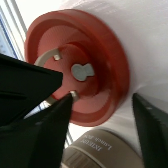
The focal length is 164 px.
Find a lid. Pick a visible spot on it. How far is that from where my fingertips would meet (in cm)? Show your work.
Where the fingertips would meet: pixel (101, 95), depth ~ 14.9 cm
Lid: pixel (93, 55), depth ~ 13.2 cm
Forward = object depth - fingertip depth = 13.2 - 14.9 = -1.7 cm
Right of the fingertips ~ -0.6 cm
Down from the fingertips ~ -3.4 cm
Total distance = sqrt(forward**2 + right**2 + down**2) = sqrt((-1.7)**2 + (-0.6)**2 + (-3.4)**2) = 3.8 cm
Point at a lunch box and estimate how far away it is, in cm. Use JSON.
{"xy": [98, 155], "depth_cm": 16.6}
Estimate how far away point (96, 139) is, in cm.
18.6
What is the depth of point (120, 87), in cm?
12.9
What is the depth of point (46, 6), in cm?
17.9
